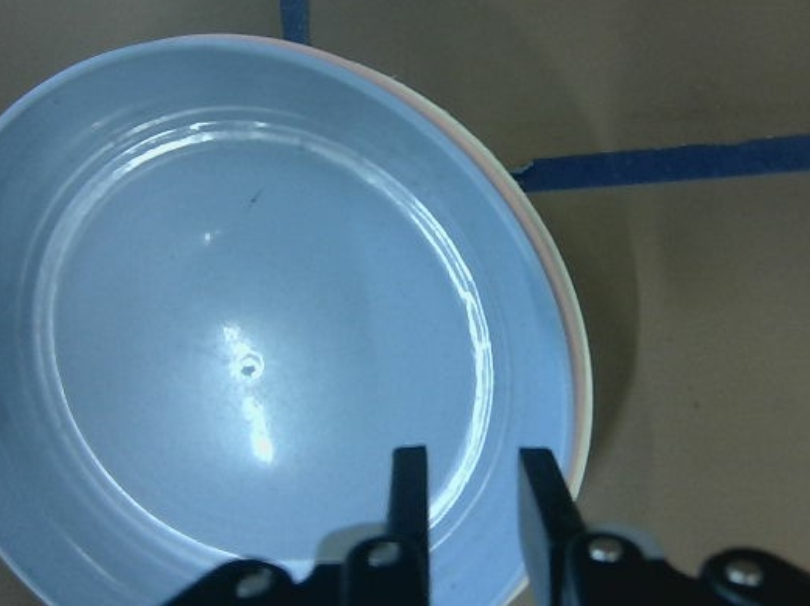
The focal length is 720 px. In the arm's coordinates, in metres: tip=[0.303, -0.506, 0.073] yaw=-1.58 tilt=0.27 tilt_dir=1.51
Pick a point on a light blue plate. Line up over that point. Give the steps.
Light blue plate: at (226, 271)
Going straight down, the gripper lands at: (511, 406)
Error right in the picture ≈ -0.094 m
Error up in the picture ≈ 0.039 m
Picture right, in the arm's axes = (cos(yaw), sin(yaw)) = (cos(-1.58), sin(-1.58)) = (-0.009, -1.000)
Picture up, in the arm's axes = (-sin(yaw), cos(yaw)) = (1.000, -0.009)
Move = error right × picture right + error up × picture up = -0.094 × (-0.009, -1.000) + 0.039 × (1.000, -0.009) = (0.040, 0.094) m
New position = tip + move = (0.303, -0.506) + (0.040, 0.094) = (0.343, -0.412) m
Distance to move = √(0.040² + 0.094²) = 0.102 m
Lined up before moving (within 0.02 m)? 0.102 ≥ 0.02, so no
